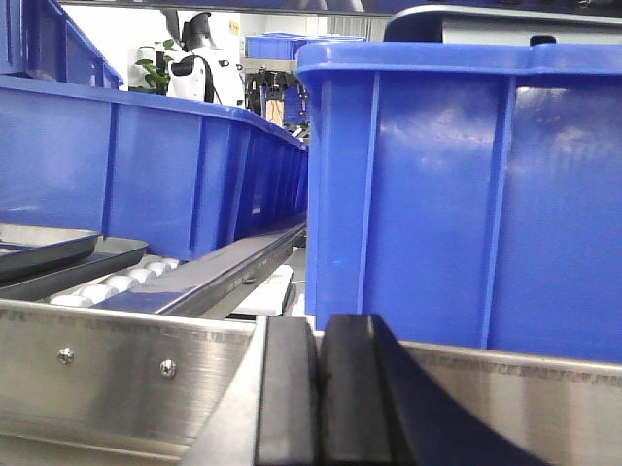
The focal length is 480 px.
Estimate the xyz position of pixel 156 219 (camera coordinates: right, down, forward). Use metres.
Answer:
(-0.167, 0.004, 0.529)

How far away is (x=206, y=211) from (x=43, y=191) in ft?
0.638

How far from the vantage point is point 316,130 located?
0.894 ft

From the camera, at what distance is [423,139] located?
0.798ft

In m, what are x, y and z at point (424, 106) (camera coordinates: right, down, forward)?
(0.057, -0.055, 0.240)

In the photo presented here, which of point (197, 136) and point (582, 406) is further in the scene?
point (197, 136)

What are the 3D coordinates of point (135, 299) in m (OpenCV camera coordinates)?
(-0.102, 0.049, 0.283)

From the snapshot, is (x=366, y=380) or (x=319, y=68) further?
(x=319, y=68)

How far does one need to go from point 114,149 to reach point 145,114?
0.179 feet

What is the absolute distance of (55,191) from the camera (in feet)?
1.790

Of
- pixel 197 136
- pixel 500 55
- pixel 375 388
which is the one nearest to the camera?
pixel 375 388

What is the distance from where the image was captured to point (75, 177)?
539 millimetres

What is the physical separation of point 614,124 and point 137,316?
0.253 m

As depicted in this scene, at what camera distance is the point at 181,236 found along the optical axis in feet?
1.712

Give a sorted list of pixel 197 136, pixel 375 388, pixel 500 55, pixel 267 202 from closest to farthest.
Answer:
pixel 375 388, pixel 500 55, pixel 197 136, pixel 267 202

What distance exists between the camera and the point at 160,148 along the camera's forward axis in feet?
1.689

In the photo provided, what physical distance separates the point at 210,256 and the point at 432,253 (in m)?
0.231

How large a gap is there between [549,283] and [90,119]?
47.1cm

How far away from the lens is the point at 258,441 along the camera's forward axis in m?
0.074

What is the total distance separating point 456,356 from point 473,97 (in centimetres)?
13.7

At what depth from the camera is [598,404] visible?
25.1 centimetres

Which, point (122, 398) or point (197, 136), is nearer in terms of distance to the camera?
point (122, 398)

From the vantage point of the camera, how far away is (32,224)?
1.811 ft
